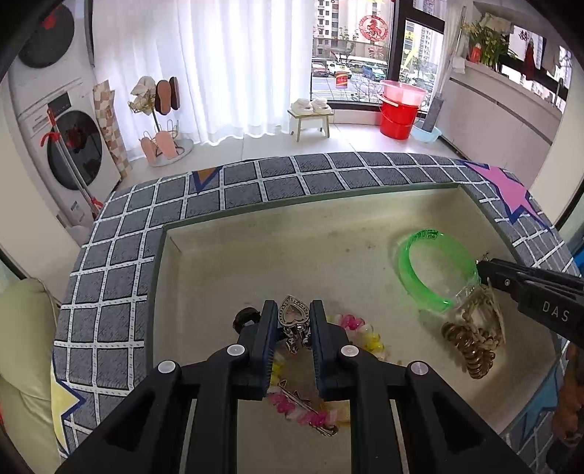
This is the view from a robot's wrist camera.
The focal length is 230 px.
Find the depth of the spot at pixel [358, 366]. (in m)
I'd say 0.063 m.
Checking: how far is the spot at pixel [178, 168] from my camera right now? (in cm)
Close to 133.7 cm.
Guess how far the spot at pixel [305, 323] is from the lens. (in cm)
Depth: 11.5 cm.
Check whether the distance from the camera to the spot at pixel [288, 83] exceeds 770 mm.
yes
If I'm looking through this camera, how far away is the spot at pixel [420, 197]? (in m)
0.188 m.
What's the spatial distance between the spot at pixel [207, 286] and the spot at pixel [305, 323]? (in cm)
Just about 7.9 cm.
